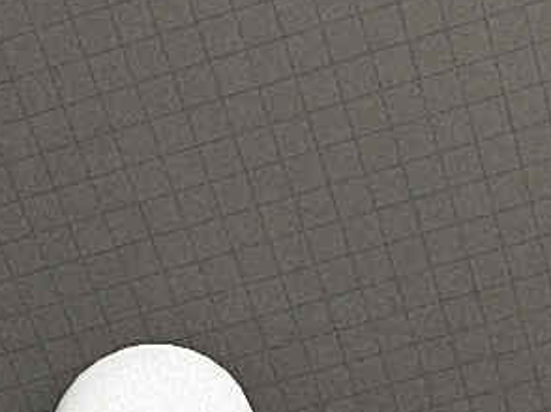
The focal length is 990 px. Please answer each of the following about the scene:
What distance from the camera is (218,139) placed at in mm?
294

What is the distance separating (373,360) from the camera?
308mm

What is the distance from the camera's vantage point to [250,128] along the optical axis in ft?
0.961

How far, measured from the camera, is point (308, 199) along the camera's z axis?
29.7cm

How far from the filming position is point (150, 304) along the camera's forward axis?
308 mm

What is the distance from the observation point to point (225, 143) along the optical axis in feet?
0.966
